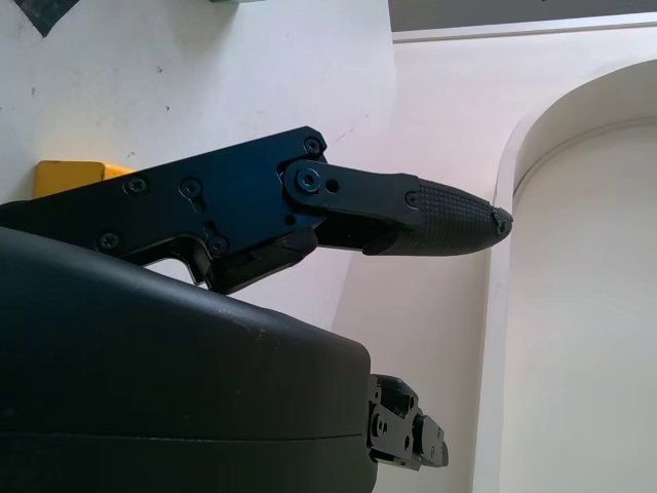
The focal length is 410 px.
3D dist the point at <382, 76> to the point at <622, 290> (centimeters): 51.1
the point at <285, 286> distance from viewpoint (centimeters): 41.3
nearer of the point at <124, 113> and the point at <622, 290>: point at <124, 113>
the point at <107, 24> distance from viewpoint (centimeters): 22.0
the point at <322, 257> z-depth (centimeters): 48.6
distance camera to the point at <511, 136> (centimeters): 70.2
